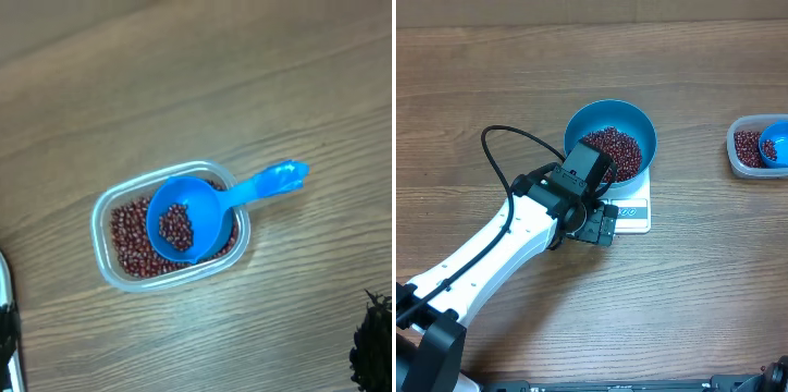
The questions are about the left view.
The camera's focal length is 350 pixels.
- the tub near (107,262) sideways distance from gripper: Left by 3.5 inches
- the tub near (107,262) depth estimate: 14.4 inches
